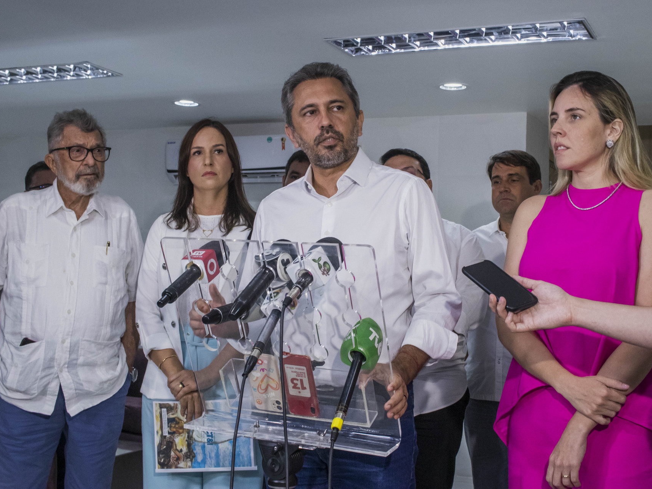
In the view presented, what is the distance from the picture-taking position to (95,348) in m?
2.38

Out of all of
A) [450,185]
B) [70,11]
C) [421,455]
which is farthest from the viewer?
[450,185]

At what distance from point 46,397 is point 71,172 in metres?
0.86

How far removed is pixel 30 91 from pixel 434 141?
294 cm

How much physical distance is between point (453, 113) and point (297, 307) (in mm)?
3937

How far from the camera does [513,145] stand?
469cm

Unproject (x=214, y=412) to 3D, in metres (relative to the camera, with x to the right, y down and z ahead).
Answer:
(-0.22, 0.34, 1.25)

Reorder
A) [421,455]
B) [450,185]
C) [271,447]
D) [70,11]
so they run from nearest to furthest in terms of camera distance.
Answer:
[271,447] → [421,455] → [70,11] → [450,185]

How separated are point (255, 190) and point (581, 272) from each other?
13.6 ft

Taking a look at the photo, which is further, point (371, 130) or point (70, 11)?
point (371, 130)

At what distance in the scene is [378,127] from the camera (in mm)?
5051

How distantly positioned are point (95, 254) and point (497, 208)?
1.93 m

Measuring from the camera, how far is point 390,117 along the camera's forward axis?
5000mm

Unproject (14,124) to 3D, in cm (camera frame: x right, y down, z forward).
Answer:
(-280, -108, 561)

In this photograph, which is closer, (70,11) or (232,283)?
(232,283)

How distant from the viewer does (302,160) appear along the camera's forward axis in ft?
11.5

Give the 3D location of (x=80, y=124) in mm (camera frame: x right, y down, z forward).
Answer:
(-976, -477, 2485)

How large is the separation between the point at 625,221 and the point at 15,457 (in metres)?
2.16

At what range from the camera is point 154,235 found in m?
2.20

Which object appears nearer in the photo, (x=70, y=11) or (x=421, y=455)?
(x=421, y=455)

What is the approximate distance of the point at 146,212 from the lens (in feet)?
18.7

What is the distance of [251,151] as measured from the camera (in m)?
5.18

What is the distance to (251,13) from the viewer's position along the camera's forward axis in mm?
2711
